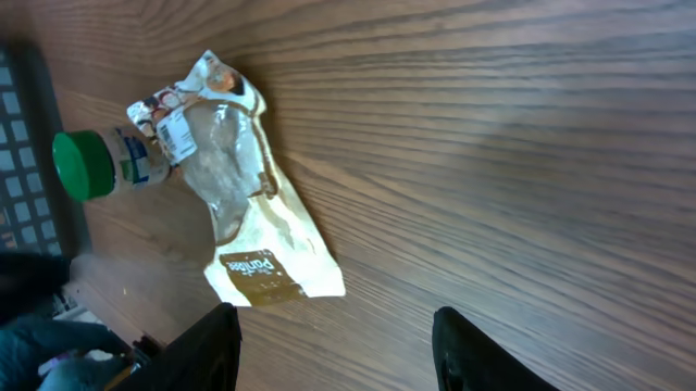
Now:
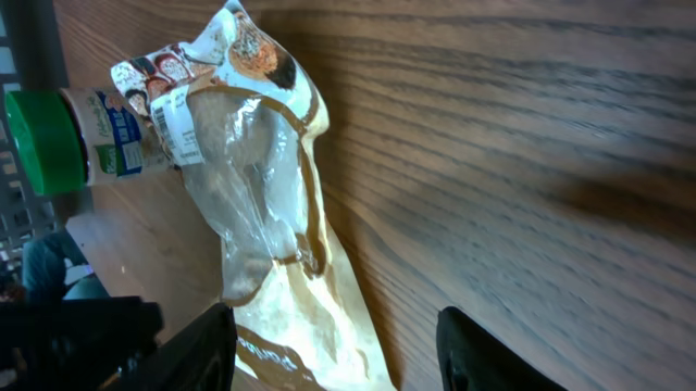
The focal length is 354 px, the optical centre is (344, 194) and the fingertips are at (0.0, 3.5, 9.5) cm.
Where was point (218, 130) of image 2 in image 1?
[205, 126]
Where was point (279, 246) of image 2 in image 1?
[250, 188]
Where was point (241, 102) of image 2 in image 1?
[217, 107]
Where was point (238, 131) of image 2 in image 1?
[217, 123]
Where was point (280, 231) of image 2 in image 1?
[249, 179]
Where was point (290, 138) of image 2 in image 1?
[247, 122]
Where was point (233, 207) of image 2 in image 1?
[219, 173]
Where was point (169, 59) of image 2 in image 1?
[168, 94]
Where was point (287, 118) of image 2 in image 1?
[244, 112]
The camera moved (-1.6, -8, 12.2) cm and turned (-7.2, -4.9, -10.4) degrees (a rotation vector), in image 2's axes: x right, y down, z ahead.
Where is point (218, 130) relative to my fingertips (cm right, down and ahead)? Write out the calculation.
Match in image 1: (205, 126)
Lens distortion: small
Corrected for the turn = (205, 126) rotated by (7.2, 4.9, 10.4) degrees = (253, 59)
Shift in y = 59 - 130 = -71 px
Pixels from centre = 59 - 194 = -135 px
Depth = (focal length × move down - pixels from centre × move ahead) / shift = (354 × (-8) - (-135) × 12.2) / (-71) = (-2832 - (-1647)) / (-71) = -1185 / (-71) = 16.7 cm
Right of the camera = (x - centre x) × depth / focal length = (218 - 344) × 16.7 / 354 = -5.9 cm
Down from the camera = (y - centre y) × depth / focal length = (130 - 194) × 16.7 / 354 = -3.0 cm
From the fingertips = (right, down, depth) - fingertips = (-5.9, -3.0, 16.7) - (0.0, 3.5, 9.5) = (-5.9, -6.5, 7.2) cm
Between the fingers? no
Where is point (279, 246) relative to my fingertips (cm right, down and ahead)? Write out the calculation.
Match in image 1: (250, 188)
Lens distortion: small
Corrected for the turn = (250, 188) rotated by (7.2, 4.9, 10.4) degrees = (287, 130)
Shift in y = 130 - 246 = -116 px
Pixels from centre = 130 - 194 = -64 px
Depth = (focal length × move down - pixels from centre × move ahead) / shift = (354 × (-8) - (-64) × 12.2) / (-116) = (-2832 - (-780.8)) / (-116) = -2051.2 / (-116) = 17.7 cm
Right of the camera = (x - centre x) × depth / focal length = (279 - 344) × 17.7 / 354 = -3.2 cm
Down from the camera = (y - centre y) × depth / focal length = (246 - 194) × 17.7 / 354 = 2.6 cm
From the fingertips = (right, down, depth) - fingertips = (-3.2, 2.6, 17.7) - (0.0, 3.5, 9.5) = (-3.2, -0.9, 8.2) cm
Between the fingers? no
